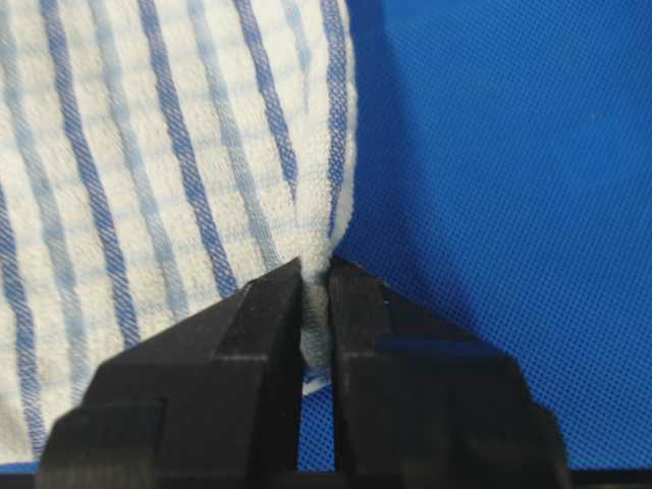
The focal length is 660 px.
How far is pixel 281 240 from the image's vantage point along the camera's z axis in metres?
0.175

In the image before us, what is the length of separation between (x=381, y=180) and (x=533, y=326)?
0.053 meters

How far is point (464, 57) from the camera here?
179 millimetres

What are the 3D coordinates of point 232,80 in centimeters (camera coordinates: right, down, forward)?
(-2.4, -4.8, 18.2)

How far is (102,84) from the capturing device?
0.183 metres

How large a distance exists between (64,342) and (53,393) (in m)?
0.013

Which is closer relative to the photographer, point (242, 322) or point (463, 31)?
point (242, 322)

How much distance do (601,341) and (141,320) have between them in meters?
0.116

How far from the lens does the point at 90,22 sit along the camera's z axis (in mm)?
185

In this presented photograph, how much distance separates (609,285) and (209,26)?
12.6 centimetres

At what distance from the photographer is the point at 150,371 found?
8.1 cm

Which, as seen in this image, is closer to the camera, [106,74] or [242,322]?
[242,322]

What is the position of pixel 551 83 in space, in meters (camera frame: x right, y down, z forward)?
(0.061, -0.046, 0.176)

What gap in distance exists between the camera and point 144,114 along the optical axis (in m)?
0.181

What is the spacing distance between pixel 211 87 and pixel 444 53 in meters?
0.064

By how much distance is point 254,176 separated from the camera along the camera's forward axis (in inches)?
7.00

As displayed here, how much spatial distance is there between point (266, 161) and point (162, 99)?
3.4 cm

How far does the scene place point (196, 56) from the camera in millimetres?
183

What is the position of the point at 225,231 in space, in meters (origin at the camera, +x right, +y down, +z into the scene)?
(-0.026, -0.006, 0.176)

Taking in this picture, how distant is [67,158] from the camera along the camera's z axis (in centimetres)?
18.0
